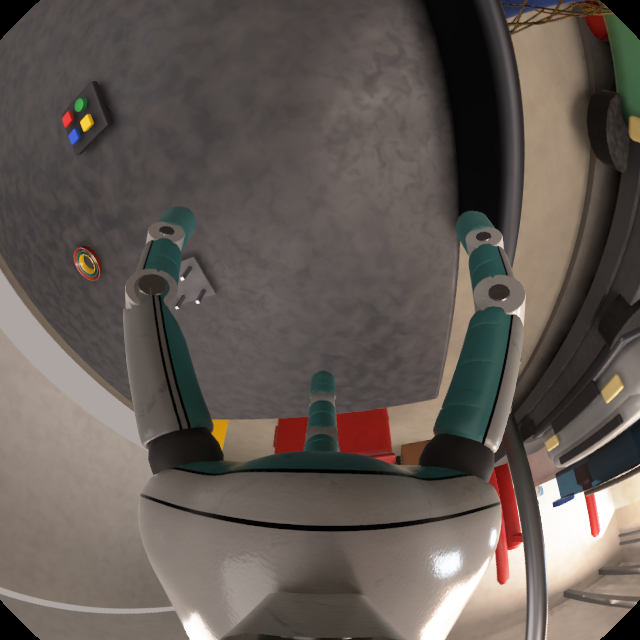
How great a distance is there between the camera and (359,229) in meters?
0.419

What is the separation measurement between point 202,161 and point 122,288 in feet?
1.312

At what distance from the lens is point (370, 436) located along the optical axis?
6.131ft

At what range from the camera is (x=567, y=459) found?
1453 mm

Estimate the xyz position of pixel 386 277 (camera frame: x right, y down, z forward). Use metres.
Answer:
(0.131, -0.083, 0.487)

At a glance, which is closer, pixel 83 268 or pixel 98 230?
pixel 98 230

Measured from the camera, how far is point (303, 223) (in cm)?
41.5

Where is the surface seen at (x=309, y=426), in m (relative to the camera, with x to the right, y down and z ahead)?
(-0.006, 0.062, 0.140)

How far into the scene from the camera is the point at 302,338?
616mm

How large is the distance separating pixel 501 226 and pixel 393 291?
0.886ft

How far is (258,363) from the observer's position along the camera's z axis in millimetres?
694

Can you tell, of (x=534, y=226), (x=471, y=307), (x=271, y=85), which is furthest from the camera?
(x=471, y=307)

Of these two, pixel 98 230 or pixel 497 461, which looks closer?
pixel 98 230

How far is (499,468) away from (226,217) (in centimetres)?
597.3

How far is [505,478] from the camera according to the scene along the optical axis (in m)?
3.483

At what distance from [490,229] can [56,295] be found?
103.9 cm

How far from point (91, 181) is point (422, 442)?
4.867m

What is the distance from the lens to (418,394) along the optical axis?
0.804m

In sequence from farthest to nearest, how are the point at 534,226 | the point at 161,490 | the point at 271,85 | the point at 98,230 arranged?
the point at 534,226 → the point at 98,230 → the point at 271,85 → the point at 161,490

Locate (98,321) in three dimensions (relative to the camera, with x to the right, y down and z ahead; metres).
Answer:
(-0.702, 0.005, 0.599)

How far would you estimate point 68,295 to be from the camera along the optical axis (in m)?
0.524

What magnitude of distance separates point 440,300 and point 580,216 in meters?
1.967

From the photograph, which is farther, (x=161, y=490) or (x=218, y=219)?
(x=218, y=219)
